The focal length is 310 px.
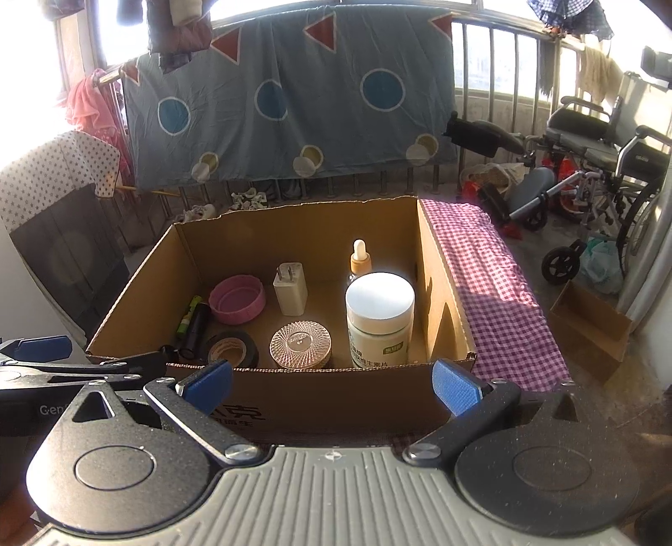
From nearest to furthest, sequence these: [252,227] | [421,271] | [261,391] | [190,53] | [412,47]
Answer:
1. [261,391]
2. [421,271]
3. [252,227]
4. [190,53]
5. [412,47]

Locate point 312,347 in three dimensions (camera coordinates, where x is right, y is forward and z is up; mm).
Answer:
(-17, 255, -50)

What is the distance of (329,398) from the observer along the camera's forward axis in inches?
7.80

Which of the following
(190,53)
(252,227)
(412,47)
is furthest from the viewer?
(412,47)

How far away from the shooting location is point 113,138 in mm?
1267

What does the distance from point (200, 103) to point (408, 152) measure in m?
1.030

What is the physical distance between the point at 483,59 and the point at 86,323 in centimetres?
205.2

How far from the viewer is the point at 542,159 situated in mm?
1127

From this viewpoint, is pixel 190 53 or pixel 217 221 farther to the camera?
pixel 190 53

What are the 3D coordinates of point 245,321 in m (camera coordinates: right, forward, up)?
(-0.096, 0.334, -0.038)

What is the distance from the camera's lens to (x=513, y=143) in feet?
2.881

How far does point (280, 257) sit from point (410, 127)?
48.89 inches

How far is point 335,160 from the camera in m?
1.426

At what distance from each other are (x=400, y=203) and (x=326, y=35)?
4.003 feet

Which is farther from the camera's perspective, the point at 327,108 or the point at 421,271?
the point at 327,108

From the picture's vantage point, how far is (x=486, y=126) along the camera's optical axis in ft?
2.863

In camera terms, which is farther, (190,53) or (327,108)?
(327,108)

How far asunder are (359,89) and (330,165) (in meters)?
0.401

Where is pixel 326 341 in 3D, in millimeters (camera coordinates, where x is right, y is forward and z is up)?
(-5, 257, -45)

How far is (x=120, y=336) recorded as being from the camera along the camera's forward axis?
236mm

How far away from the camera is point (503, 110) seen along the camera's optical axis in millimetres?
1237

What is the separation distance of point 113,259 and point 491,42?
197.8cm

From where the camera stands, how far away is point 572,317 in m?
0.808
